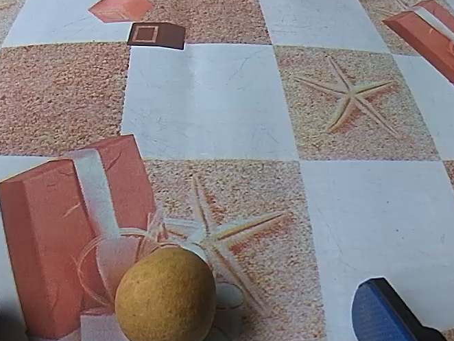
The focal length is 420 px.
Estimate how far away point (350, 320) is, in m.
0.109
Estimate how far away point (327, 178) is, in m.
0.140
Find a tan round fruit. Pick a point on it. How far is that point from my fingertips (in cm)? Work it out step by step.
Where the fingertips would meet: pixel (177, 281), depth ≈ 12.9 cm
Tan round fruit: pixel (166, 295), depth ≈ 9.3 cm
Forward = object depth − fingertip depth = 9.3 − 12.9 = -3.6 cm
Right of the fingertips ≈ -0.3 cm
Down from the fingertips ≈ -0.7 cm
Distance = √(forward² + right² + down²) = √((-3.6)² + (-0.3)² + (-0.7)²) = 3.7 cm
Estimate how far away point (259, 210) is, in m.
0.133
